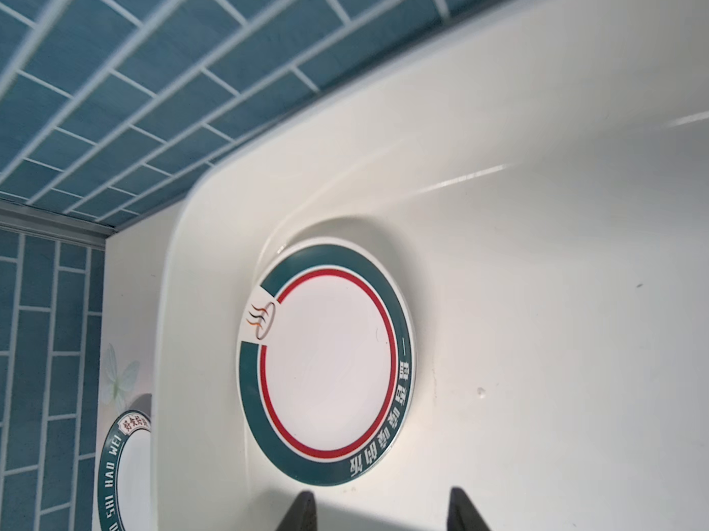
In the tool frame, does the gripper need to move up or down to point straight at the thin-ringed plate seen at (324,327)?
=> Down.
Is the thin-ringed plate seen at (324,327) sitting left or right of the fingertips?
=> Left.
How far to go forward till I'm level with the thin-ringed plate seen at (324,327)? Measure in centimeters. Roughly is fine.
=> Roughly 19 cm.
